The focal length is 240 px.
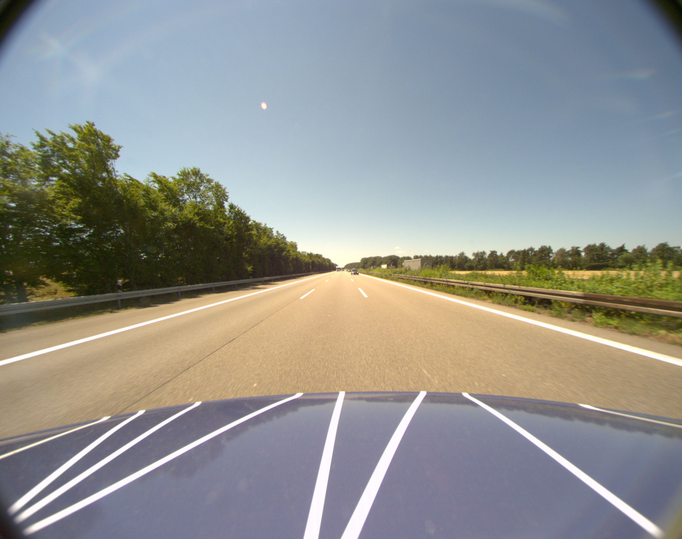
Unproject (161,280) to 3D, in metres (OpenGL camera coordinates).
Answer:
(-12.55, -0.59, -16.67)

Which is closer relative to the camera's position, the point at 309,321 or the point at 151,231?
the point at 309,321

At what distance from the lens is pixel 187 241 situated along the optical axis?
18883 millimetres

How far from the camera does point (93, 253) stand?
14.4 meters

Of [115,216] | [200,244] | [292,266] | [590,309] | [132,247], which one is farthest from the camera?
[292,266]

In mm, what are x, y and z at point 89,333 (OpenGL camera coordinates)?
(-7385, -1778, -6987)

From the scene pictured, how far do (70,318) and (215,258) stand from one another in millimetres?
13747

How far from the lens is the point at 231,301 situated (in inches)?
525

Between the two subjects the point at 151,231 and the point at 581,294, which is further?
the point at 151,231

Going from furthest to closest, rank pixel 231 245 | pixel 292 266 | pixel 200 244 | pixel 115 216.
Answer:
pixel 292 266 > pixel 231 245 > pixel 200 244 > pixel 115 216

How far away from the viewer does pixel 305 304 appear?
1142 cm

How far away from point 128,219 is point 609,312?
20320mm

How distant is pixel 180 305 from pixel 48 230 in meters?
7.06

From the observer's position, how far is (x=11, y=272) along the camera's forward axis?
29.8ft

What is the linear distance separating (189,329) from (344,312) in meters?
5.05

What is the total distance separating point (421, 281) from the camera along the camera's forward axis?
20.2 m

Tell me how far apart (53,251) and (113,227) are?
2893mm

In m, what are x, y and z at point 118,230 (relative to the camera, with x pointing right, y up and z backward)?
(-12.64, 2.38, -13.55)

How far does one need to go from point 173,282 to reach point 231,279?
28.8 feet

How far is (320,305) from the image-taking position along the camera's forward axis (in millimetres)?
10913

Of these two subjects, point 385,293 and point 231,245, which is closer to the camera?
point 385,293

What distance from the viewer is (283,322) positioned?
25.3 ft

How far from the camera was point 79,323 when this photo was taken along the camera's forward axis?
8.42 metres
